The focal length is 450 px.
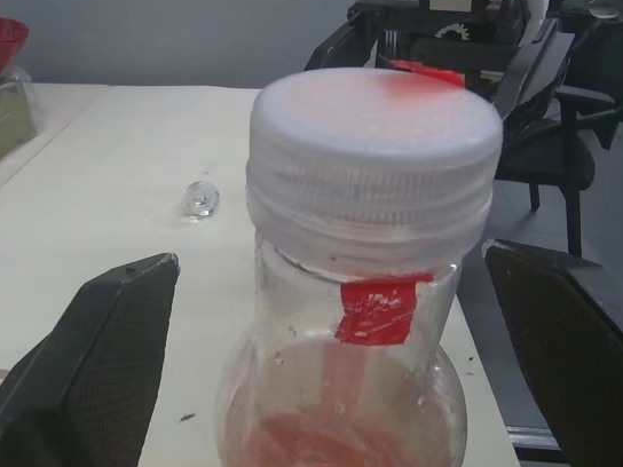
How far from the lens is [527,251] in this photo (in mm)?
88

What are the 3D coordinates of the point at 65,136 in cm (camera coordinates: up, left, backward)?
(11.5, 29.3, -51.7)

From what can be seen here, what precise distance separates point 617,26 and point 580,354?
0.267 m

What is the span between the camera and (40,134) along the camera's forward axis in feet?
1.695

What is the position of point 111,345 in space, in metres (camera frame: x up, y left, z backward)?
(-0.017, 0.030, -0.066)

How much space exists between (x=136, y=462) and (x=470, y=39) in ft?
0.668

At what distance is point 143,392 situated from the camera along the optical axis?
0.256 ft

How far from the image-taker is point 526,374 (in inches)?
3.31

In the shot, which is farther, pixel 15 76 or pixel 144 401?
pixel 15 76

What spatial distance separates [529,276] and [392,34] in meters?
0.167

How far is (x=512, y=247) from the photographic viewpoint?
0.089 meters

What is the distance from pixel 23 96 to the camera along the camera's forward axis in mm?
471

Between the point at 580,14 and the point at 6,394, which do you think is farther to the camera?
the point at 580,14

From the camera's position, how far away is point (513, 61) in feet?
0.652

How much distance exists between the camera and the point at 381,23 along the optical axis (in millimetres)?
211

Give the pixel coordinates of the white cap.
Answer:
[373, 147]
